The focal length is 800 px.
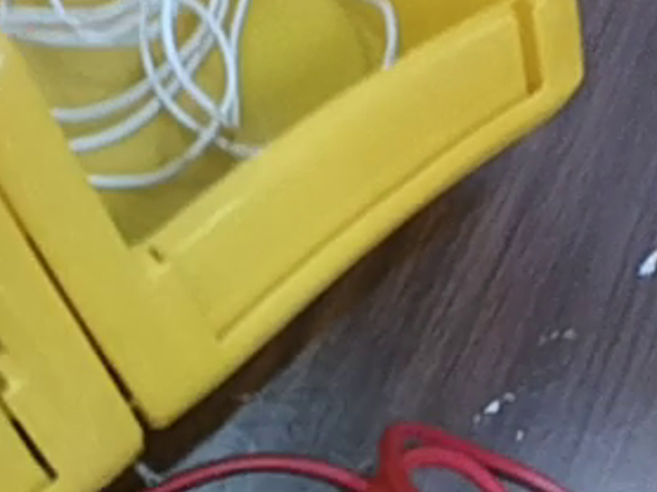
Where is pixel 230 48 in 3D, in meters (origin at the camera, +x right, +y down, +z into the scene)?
(-0.021, -0.044, 0.172)

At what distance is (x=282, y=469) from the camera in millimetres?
152

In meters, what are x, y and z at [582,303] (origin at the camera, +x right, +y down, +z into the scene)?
(0.060, 0.013, 0.183)

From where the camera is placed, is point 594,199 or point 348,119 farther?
point 594,199

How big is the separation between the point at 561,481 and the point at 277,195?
3.58 inches

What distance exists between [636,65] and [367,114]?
0.123m

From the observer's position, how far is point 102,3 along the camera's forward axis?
0.178m

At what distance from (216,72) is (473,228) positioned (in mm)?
69

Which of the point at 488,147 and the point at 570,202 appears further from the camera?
the point at 570,202

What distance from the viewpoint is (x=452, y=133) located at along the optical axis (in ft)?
0.490

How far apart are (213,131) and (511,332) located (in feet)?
0.258

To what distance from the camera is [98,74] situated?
0.173m

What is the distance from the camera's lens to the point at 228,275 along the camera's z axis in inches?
4.84

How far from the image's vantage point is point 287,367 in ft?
0.530

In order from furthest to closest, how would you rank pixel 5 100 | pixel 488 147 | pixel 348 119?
pixel 488 147, pixel 348 119, pixel 5 100

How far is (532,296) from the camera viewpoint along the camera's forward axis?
0.181m

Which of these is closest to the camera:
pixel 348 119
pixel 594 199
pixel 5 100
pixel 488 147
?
pixel 5 100

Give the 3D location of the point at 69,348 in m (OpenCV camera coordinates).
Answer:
(-0.036, 0.014, 0.105)

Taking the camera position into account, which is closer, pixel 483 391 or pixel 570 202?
pixel 483 391

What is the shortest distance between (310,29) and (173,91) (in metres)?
0.041

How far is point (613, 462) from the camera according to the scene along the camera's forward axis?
16.8 cm

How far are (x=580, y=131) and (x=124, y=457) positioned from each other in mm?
146

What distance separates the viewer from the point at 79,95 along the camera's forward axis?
6.71 inches
